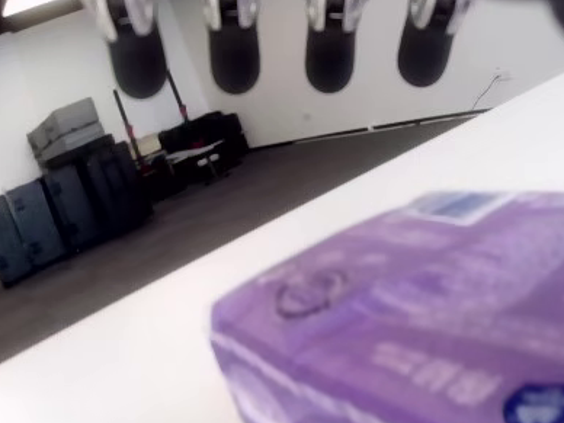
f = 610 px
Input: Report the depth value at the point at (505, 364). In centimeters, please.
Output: 8.5
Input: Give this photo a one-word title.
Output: Closeup
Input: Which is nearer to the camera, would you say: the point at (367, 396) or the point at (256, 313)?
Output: point at (367, 396)
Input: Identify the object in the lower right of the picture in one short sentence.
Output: It is a purple package with printing on it.
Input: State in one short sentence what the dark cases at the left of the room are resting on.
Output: The dark cases are resting on the dark floor.
